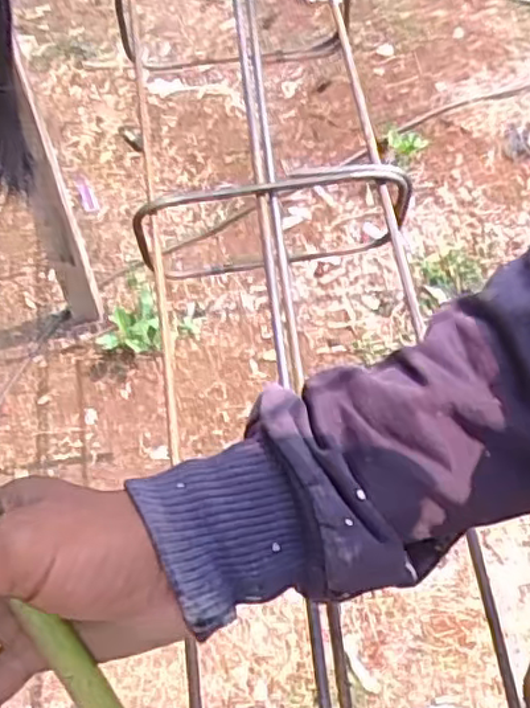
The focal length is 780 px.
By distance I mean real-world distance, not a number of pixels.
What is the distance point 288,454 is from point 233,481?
23 mm

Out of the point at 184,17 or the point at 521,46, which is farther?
the point at 184,17

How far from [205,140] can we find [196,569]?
1577mm

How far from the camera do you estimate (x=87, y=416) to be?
1390 millimetres

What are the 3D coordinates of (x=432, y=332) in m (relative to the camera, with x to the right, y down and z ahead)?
(0.066, -0.008, 0.301)

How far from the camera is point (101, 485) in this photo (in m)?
1.364

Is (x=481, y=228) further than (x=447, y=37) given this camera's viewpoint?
No

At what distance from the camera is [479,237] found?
5.109 ft

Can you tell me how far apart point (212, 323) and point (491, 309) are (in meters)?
1.183

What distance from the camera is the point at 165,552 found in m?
0.269

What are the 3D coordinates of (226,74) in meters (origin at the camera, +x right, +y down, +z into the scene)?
(-0.087, -0.646, 1.844)

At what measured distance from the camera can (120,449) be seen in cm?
136.4

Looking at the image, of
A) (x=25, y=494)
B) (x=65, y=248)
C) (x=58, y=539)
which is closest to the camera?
(x=58, y=539)

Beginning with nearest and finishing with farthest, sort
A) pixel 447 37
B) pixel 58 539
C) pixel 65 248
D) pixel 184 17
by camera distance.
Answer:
1. pixel 58 539
2. pixel 65 248
3. pixel 447 37
4. pixel 184 17

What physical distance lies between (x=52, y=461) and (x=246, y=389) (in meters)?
0.358

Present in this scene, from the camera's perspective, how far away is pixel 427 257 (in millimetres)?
1537

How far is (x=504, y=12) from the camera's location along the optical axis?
1923mm

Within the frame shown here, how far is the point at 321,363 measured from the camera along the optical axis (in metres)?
1.438

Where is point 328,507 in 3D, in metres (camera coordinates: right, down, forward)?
(0.023, 0.054, 0.273)

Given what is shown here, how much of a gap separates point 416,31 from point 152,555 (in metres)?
1.803

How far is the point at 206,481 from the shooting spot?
0.282 metres

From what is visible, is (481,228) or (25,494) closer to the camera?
(25,494)

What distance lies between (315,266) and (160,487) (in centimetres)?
122.2
